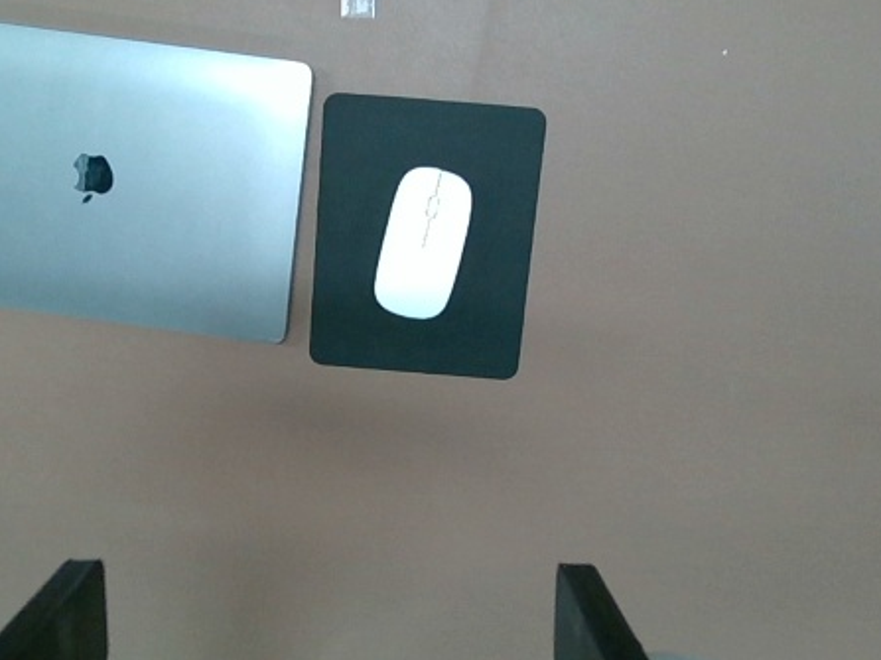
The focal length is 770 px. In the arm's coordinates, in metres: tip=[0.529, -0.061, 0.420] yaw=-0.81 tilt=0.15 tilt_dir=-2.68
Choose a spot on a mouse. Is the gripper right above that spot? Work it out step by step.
Mouse: at (428, 219)
Going straight down, the gripper lands at: (391, 246)
Offset right in the picture ≈ 0.028 m
Offset up in the picture ≈ 0.019 m
Picture right, in the arm's axes = (cos(yaw), sin(yaw)) = (cos(-0.81), sin(-0.81)) = (0.689, -0.724)
Picture up, in the arm's axes = (-sin(yaw), cos(yaw)) = (0.724, 0.689)
Move = offset right × picture right + offset up × picture up = 0.028 × (0.689, -0.724) + 0.019 × (0.724, 0.689) = (0.033, -0.007) m
Target = tip + move = (0.529, -0.061) + (0.033, -0.007) = (0.562, -0.068) m
Length of the move = √(0.033² + (-0.007)²) = 0.034 m
Lined up (within 0.02 m)? 0.034 ≥ 0.02, so no
